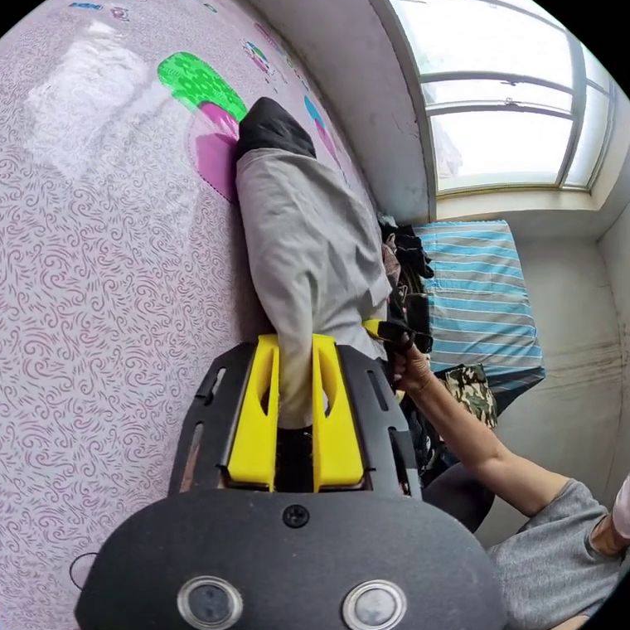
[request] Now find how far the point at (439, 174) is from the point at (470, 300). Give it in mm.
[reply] 1235mm
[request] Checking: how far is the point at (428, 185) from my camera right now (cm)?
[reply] 166.8cm
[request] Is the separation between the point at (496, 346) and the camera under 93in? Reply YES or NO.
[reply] YES
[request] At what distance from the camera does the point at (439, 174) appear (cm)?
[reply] 188.0cm
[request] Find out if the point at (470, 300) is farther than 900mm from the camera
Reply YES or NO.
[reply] YES
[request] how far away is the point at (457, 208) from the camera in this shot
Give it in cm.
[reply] 200.0cm
